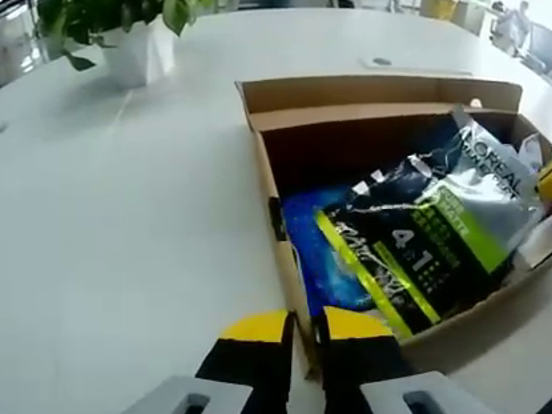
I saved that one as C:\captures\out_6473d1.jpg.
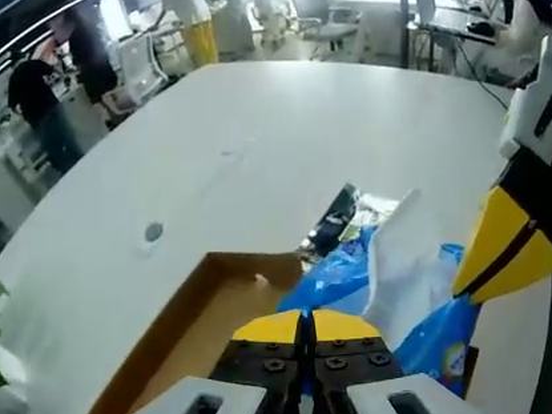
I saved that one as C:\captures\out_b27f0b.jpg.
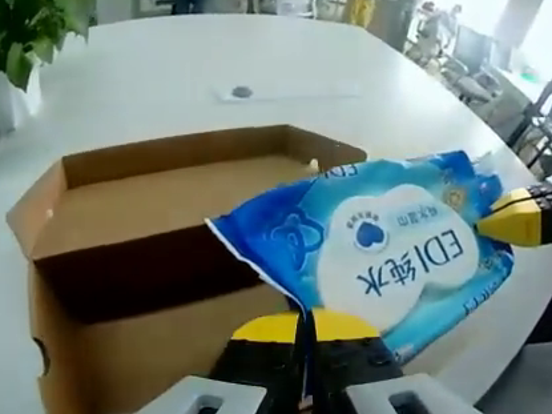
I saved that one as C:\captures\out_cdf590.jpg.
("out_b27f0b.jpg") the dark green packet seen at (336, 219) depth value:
38.3 centimeters.
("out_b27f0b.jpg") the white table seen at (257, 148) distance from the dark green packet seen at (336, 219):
24.4 centimeters.
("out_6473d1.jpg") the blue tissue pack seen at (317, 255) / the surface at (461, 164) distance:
13.1 centimeters.
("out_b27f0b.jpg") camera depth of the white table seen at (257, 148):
54.8 centimeters.
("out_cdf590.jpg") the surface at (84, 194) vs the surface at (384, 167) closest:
The surface at (384, 167).
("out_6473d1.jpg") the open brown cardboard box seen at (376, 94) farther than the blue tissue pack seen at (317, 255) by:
15.3 centimeters.
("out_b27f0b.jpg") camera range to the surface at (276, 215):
42.1 centimeters.
